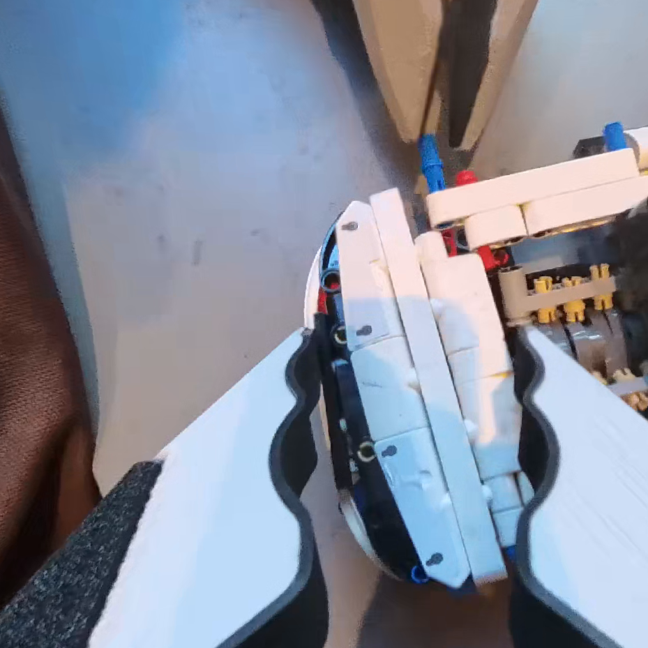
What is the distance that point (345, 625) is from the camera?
16.6 centimetres

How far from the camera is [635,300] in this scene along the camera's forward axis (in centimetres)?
13.5

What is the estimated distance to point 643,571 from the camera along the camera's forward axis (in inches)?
2.51

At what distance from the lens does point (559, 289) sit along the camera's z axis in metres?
0.146

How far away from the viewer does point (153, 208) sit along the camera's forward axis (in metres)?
0.218

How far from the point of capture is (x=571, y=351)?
0.472ft

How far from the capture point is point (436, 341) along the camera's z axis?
0.137m
